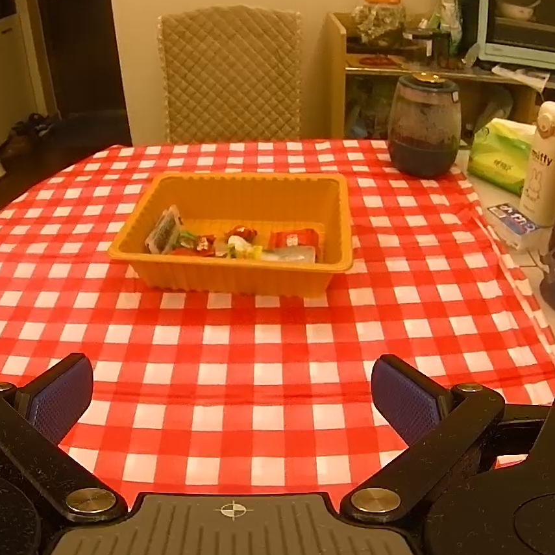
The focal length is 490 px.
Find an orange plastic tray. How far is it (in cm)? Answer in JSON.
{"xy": [319, 271], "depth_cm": 49.8}
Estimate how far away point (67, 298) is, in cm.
58.0
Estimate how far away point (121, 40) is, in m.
1.61
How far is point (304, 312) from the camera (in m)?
0.54
